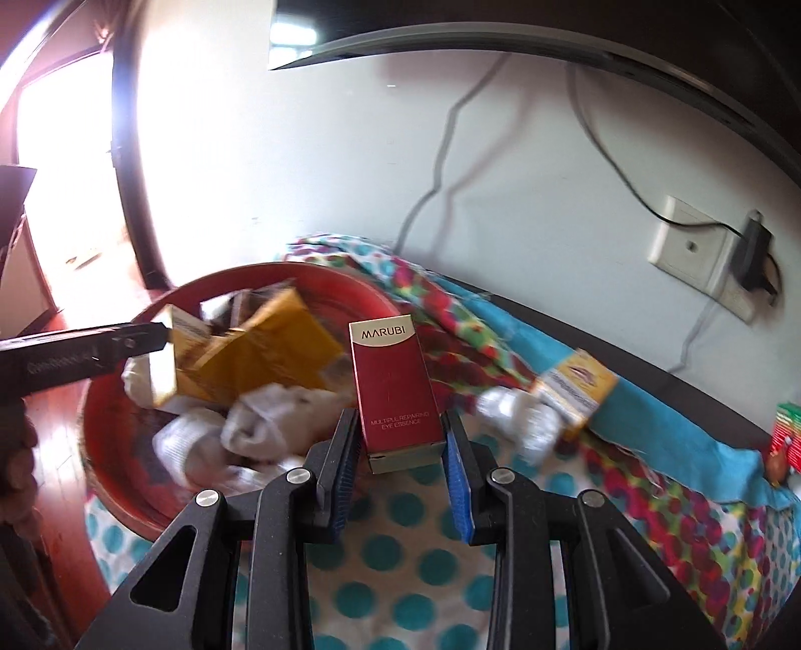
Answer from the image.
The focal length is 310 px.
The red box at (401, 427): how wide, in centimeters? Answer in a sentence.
The red box at (401, 427) measures 2.7 centimeters across.
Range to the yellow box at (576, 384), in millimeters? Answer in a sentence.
Looking through the camera, the yellow box at (576, 384) is about 224 millimeters away.
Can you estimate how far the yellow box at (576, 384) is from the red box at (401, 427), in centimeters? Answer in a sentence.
The distance separating the red box at (401, 427) and the yellow box at (576, 384) is roughly 19.0 centimeters.
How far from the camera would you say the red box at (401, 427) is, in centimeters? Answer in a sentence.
Along the camera's viewing axis, the red box at (401, 427) is 10.3 centimeters out.
